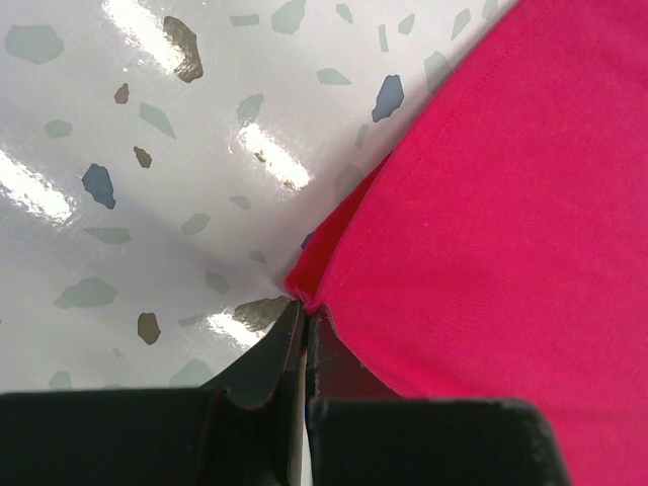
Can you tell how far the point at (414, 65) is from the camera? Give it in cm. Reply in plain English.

The estimated depth of the point at (414, 65) from the camera is 17.2 centimeters.

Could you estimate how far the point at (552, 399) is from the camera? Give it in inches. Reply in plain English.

From the viewpoint of this photo, the point at (552, 399) is 9.9 inches away.

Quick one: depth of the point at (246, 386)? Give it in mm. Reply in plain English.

The range from the camera to the point at (246, 386) is 75 millimeters.

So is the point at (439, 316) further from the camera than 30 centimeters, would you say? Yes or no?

No

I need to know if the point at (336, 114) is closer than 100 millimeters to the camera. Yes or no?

No

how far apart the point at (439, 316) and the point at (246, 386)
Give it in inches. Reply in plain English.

A string stretched from the point at (439, 316) to the point at (246, 386) would measure 5.8 inches.

